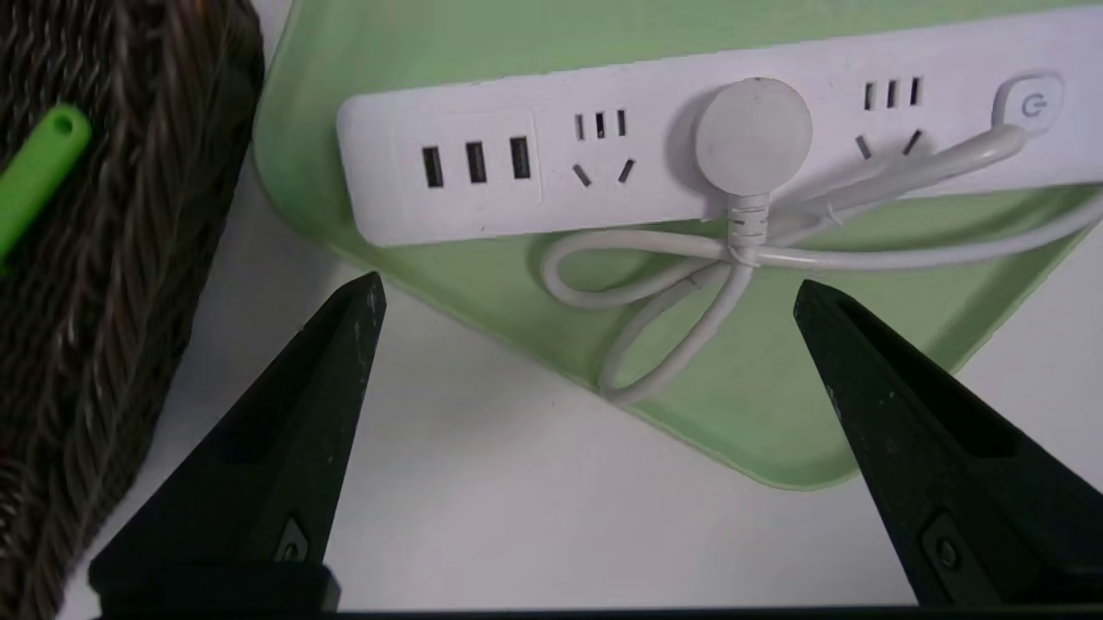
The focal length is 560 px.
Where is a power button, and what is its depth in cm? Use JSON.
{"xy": [1031, 93], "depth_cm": 15.3}
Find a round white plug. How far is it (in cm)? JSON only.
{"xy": [752, 147], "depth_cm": 15.2}
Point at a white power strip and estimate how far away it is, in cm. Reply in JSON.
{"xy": [534, 153], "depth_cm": 17.1}
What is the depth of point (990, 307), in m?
0.202
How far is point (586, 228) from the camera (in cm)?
17.9
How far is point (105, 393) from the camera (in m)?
0.133
